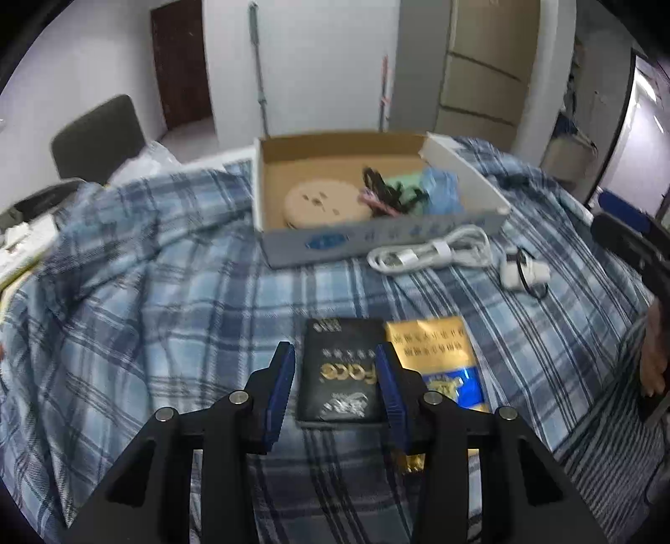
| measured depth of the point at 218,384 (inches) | 5 |
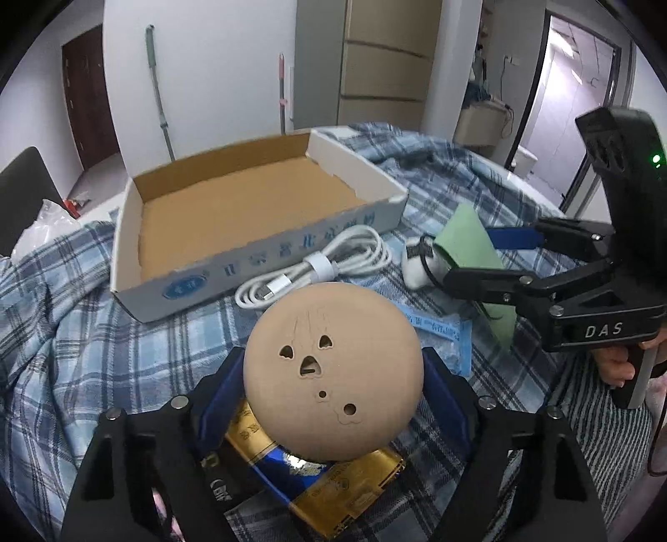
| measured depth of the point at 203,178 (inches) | 10 |
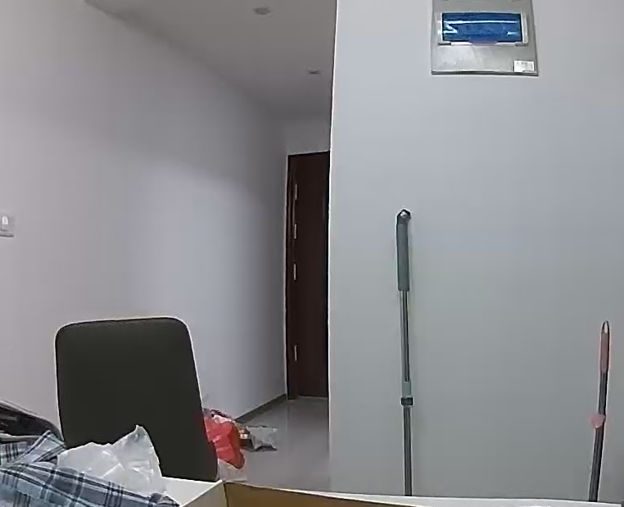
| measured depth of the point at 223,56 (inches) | 120 |
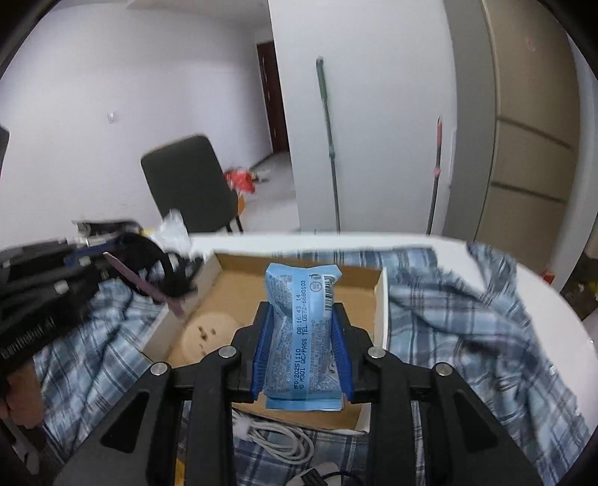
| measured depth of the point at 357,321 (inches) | 10 |
